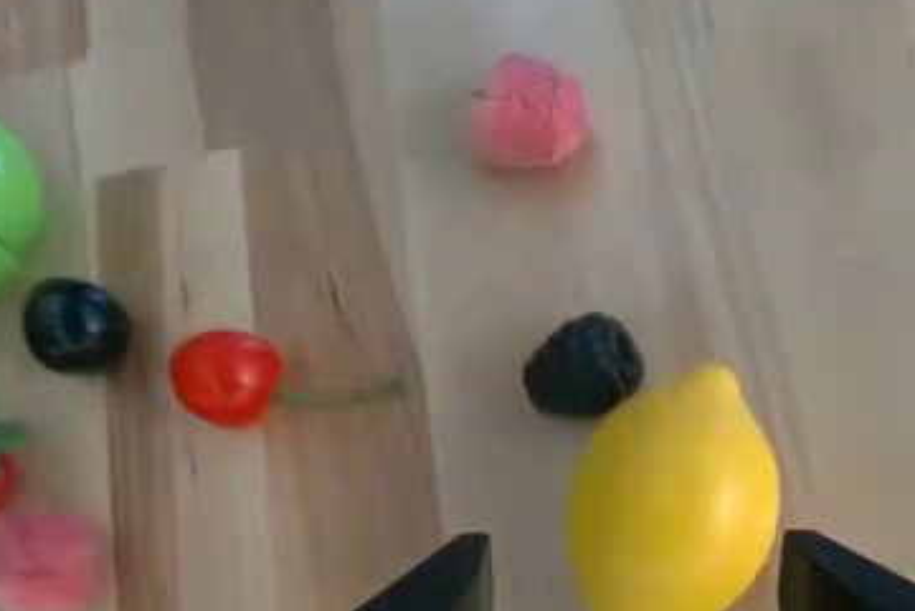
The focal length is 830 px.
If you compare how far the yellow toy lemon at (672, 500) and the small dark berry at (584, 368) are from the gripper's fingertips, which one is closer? yellow toy lemon
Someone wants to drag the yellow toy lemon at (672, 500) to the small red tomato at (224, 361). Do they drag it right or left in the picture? left
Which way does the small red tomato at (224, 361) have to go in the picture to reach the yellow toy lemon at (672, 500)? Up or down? down
